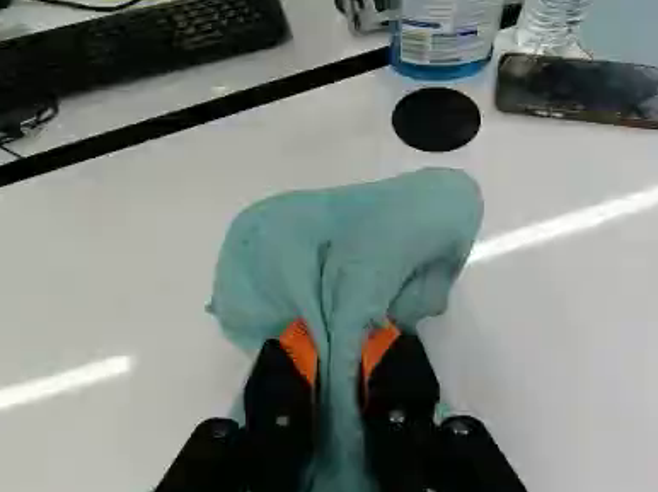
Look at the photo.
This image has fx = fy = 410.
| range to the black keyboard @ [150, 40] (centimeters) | 47.9 |
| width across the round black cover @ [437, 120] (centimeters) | 8.9 |
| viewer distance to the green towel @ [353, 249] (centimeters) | 15.0 |
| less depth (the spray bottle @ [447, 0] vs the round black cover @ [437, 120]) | spray bottle |
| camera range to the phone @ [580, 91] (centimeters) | 40.9 |
